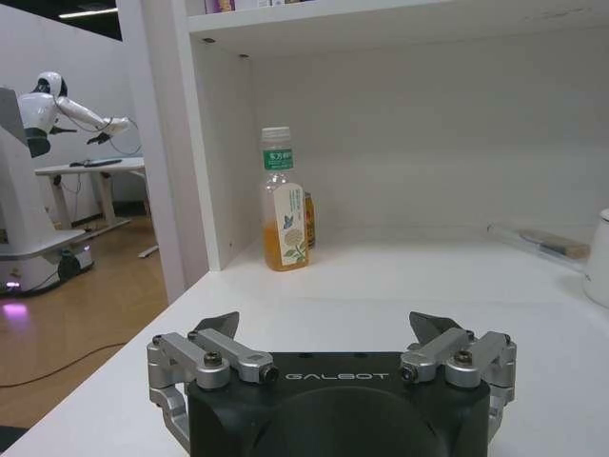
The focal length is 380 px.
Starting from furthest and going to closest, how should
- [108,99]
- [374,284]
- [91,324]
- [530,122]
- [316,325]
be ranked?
[108,99] > [91,324] > [530,122] > [374,284] > [316,325]

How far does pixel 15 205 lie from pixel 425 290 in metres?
2.667

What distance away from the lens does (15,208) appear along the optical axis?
2290 millimetres

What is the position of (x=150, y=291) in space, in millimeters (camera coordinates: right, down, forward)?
(-978, 365, 2364)

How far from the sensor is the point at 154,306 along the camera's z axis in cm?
216.7

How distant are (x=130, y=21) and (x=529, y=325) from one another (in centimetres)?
83.1

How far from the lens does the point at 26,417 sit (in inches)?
53.81

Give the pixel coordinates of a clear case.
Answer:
[539, 243]

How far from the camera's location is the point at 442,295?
45.0 centimetres

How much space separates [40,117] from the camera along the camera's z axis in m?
2.516

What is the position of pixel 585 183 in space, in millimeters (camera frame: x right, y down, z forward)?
(492, -89, 650)

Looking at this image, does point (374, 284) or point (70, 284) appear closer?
point (374, 284)

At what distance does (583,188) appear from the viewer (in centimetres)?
65.3

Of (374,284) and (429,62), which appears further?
(429,62)

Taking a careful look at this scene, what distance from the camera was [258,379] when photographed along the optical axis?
137 millimetres

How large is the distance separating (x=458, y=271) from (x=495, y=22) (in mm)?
352

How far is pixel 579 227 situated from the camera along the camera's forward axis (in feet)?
2.170

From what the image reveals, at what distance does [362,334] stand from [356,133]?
44.2cm
